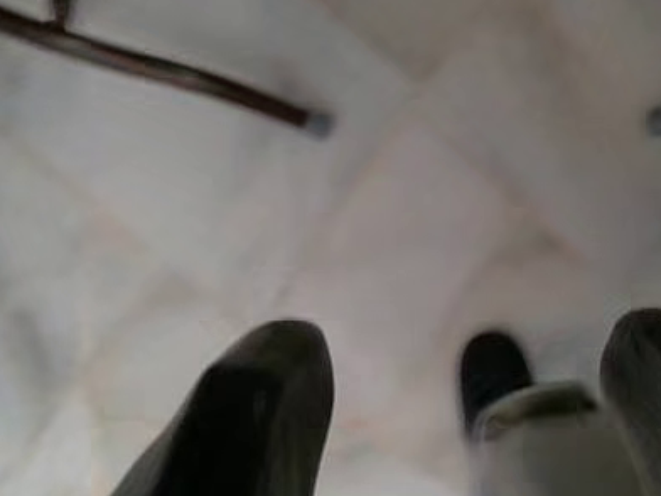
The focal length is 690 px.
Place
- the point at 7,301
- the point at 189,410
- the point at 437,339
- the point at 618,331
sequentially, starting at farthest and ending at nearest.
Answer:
the point at 7,301 → the point at 437,339 → the point at 618,331 → the point at 189,410

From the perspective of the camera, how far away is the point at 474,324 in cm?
63.3

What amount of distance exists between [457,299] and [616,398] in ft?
1.80

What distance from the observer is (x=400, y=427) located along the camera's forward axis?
636 mm

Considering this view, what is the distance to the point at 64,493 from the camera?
0.69m

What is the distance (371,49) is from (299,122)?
10.9 cm

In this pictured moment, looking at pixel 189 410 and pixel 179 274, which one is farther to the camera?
pixel 179 274

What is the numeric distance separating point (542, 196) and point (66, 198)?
1.525 ft

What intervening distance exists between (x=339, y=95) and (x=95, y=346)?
34.1 centimetres

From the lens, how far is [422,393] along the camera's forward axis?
63.5 centimetres

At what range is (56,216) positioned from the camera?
2.351 ft

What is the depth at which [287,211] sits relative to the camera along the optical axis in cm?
67.3

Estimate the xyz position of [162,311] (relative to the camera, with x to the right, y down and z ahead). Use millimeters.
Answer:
(-160, 62, 686)

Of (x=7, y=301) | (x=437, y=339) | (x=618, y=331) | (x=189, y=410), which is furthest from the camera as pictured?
(x=7, y=301)

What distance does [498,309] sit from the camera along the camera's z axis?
63.0 cm

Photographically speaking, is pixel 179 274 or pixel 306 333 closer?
pixel 306 333

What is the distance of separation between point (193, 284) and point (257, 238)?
0.250ft

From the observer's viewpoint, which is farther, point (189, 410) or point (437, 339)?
point (437, 339)

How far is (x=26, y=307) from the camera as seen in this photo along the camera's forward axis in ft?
2.34

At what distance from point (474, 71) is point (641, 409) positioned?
0.61 m

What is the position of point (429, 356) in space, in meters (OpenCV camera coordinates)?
(0.094, 0.103, 0.637)

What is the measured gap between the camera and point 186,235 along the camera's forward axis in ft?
2.26

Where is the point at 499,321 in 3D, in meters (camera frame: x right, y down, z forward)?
(0.160, 0.069, 0.629)
